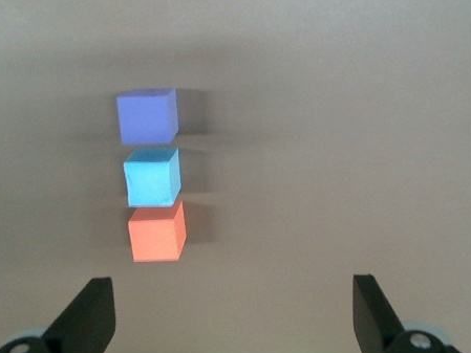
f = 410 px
(1) pointing at the purple block at (147, 111): required horizontal and vertical move
Answer in a sentence.
Solution: Before approaching the purple block at (147, 111), the arm must first move 4.9 inches left and 1.9 inches up.
(2) Could you work out how far sideways the hand has to go to line up with the orange block at (156, 227)? Answer in a sentence.
Solution: I need to move sideways to line up with the orange block at (156, 227), and the move is 4.9 inches left.
(3) Is the blue block at (151, 169) positioned less than 30 inches from the arm's fingertips?
Solution: yep
